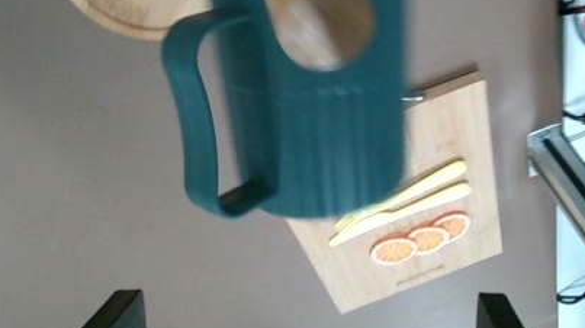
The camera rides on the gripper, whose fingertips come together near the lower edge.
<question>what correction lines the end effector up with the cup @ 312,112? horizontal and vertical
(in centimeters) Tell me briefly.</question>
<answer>Just 0.0 cm right and 6.1 cm up.</answer>
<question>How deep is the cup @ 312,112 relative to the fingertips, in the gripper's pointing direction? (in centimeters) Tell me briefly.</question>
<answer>1.4 cm in the pointing direction.</answer>
